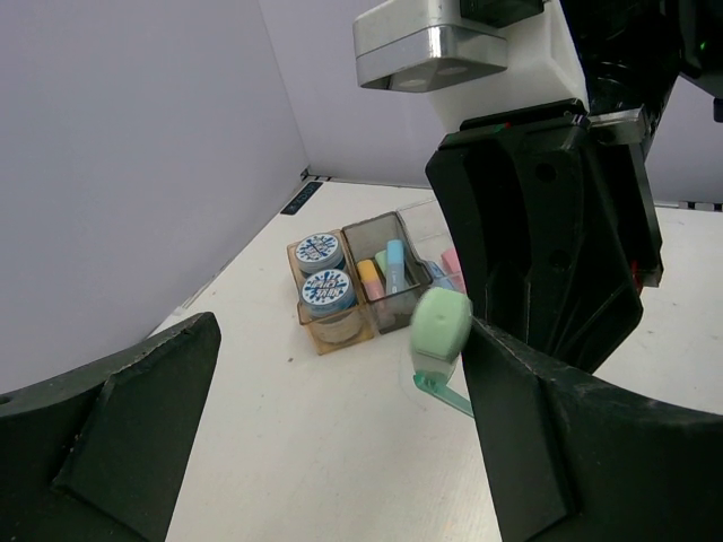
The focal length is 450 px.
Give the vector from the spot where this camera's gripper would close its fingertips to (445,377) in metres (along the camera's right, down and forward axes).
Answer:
(0.035, 0.016, -0.010)

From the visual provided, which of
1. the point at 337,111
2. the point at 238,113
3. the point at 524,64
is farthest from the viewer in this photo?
the point at 337,111

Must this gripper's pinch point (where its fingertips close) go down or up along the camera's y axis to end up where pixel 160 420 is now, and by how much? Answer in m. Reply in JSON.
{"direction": "down", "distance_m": 0.019}

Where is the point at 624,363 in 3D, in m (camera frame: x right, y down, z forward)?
(0.278, 0.090, 0.451)

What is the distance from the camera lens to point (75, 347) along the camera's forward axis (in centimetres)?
57.4

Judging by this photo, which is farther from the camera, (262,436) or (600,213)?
(262,436)

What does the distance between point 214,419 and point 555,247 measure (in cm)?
46.2

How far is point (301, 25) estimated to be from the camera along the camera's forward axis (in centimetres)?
73.6

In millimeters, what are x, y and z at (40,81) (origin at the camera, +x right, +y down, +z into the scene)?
(-347, -215, 487)

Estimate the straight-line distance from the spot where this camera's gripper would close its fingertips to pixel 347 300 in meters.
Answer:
0.368

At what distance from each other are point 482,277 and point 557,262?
0.032 meters

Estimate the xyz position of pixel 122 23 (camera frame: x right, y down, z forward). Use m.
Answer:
(-0.291, -0.318, 0.553)

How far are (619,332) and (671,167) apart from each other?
22.40 inches

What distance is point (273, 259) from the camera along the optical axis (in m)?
0.720

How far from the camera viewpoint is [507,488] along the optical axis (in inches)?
4.16

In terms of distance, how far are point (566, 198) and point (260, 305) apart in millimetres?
541

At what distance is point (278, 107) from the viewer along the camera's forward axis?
82.8cm

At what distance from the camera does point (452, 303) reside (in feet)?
0.432

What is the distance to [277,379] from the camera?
53.7 cm

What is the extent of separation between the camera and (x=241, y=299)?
66.2cm

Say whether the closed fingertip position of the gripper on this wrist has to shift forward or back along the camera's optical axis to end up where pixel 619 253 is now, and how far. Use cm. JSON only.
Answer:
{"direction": "forward", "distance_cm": 2.0}

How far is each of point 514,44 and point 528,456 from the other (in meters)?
0.132

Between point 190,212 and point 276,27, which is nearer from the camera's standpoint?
point 190,212

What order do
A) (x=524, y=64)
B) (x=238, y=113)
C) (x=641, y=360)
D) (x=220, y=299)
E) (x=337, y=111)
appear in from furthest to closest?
(x=337, y=111)
(x=238, y=113)
(x=220, y=299)
(x=641, y=360)
(x=524, y=64)

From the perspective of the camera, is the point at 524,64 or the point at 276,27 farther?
the point at 276,27

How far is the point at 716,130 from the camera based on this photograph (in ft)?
1.858

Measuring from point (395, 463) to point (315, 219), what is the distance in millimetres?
457
